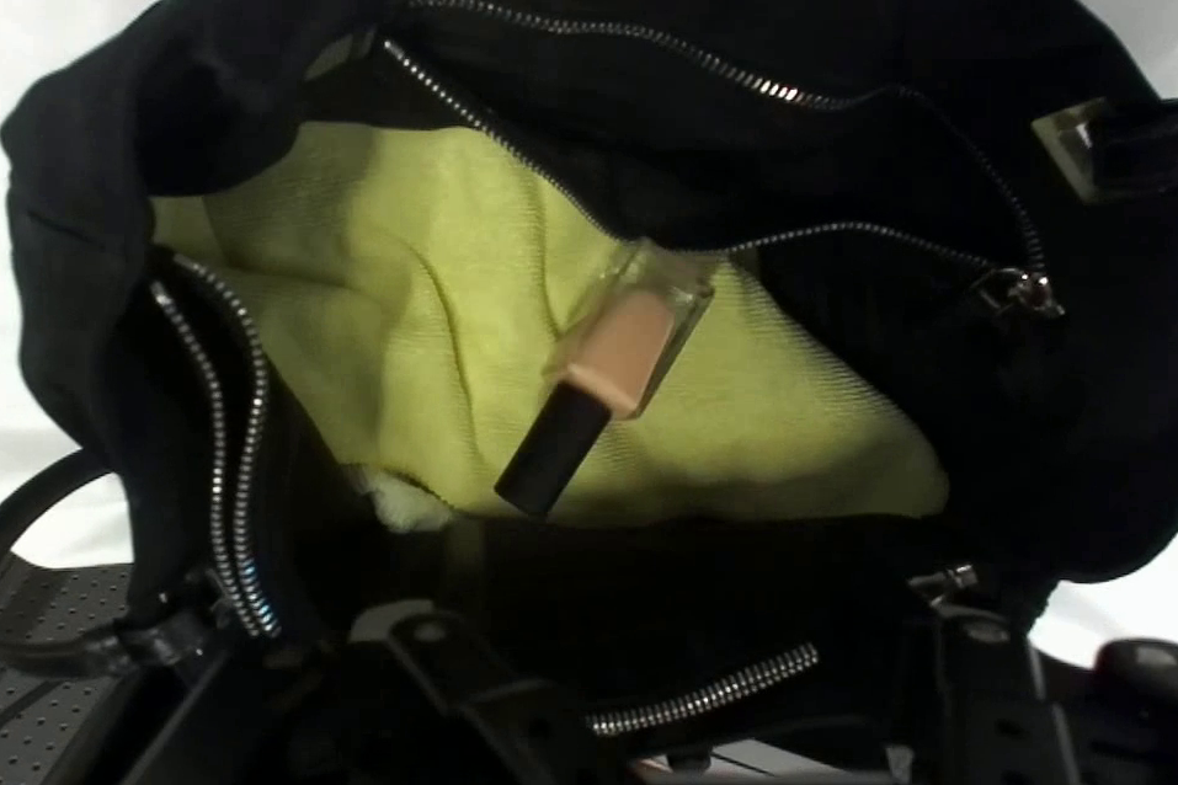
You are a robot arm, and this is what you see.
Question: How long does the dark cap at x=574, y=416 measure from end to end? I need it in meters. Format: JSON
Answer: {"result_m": 0.039}

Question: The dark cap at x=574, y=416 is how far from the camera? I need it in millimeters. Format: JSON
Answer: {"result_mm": 260}

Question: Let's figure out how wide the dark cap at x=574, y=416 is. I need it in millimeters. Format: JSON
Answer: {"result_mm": 18}

